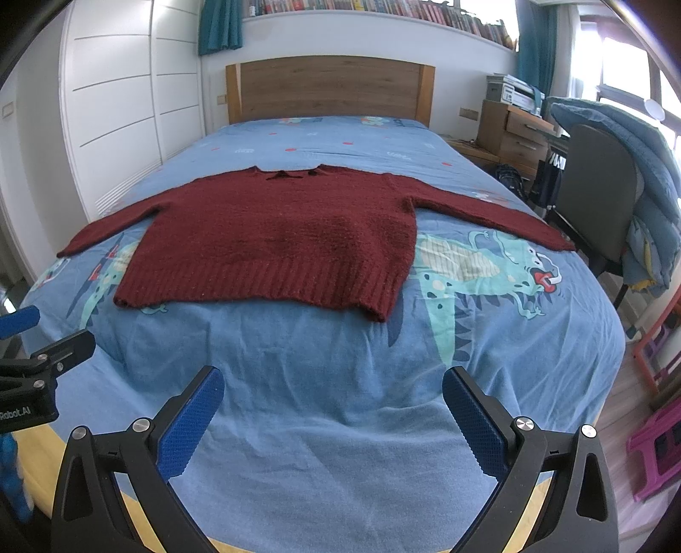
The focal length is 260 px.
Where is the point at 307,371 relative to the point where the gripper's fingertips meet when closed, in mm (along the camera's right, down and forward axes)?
(-33, 50, 145)

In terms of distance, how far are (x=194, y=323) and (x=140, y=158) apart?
5.210ft

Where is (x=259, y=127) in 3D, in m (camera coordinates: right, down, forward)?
(-0.491, -1.036, 1.390)

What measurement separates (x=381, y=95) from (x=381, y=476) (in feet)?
7.409

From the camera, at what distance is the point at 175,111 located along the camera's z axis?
131.8 centimetres

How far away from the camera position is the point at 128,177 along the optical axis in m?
1.084

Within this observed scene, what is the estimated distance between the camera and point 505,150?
1.491m

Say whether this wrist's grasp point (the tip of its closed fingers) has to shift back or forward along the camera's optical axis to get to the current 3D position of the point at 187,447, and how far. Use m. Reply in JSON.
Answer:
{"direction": "back", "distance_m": 0.059}

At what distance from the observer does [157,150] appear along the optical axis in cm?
129.0

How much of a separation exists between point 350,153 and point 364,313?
0.737 m

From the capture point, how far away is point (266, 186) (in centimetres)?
53.0

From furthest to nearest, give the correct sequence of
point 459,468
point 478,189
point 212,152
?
point 212,152 → point 478,189 → point 459,468

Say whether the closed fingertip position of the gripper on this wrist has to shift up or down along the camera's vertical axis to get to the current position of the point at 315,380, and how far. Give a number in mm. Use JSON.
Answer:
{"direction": "down", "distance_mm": 59}

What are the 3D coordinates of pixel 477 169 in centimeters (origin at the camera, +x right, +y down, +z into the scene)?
(55.9, -48.3, 86.4)

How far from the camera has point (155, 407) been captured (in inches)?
9.98

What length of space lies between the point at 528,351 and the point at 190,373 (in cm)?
43.2

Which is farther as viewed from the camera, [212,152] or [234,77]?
[234,77]

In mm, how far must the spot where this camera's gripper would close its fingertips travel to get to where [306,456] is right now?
148

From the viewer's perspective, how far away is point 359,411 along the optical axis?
0.256 metres

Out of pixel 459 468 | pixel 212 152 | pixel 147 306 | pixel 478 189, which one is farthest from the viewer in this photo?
pixel 212 152

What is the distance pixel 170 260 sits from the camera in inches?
14.52

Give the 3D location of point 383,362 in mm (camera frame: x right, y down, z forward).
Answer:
(51, 79, 281)

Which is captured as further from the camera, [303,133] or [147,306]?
[303,133]

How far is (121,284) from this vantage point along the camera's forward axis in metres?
0.323

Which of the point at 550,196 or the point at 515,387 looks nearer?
the point at 515,387

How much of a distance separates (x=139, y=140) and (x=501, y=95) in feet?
8.313

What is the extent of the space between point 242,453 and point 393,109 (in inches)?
89.21
